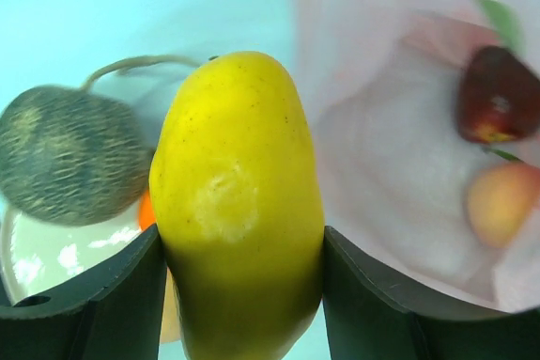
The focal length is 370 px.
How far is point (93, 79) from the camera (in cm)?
37.6
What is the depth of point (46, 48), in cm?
39.2
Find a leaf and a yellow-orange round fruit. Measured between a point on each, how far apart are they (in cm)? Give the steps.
Leaf: at (501, 18), depth ≈ 37.9 cm
Yellow-orange round fruit: at (503, 195), depth ≈ 32.3 cm
Gap across the image ≈ 18.3 cm
Depth gap = 37.9 − 32.3 = 5.6 cm
Distance = √(gap across the image² + depth gap²) = √(18.3² + 5.6²) = 19.1 cm
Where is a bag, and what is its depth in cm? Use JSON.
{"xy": [391, 32], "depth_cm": 37.9}
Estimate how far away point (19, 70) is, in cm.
39.1
